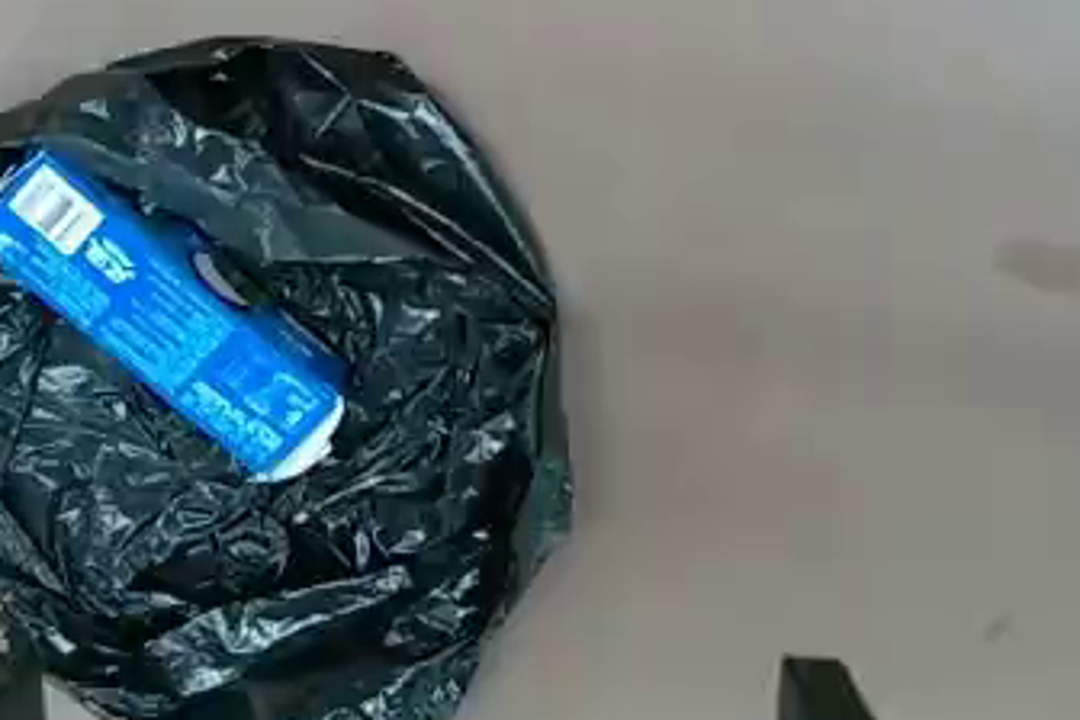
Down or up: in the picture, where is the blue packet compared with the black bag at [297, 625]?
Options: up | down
up
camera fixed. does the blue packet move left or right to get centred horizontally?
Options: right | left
right
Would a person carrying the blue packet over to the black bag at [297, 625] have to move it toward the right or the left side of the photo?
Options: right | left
right
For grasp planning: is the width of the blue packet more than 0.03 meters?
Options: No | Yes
Yes
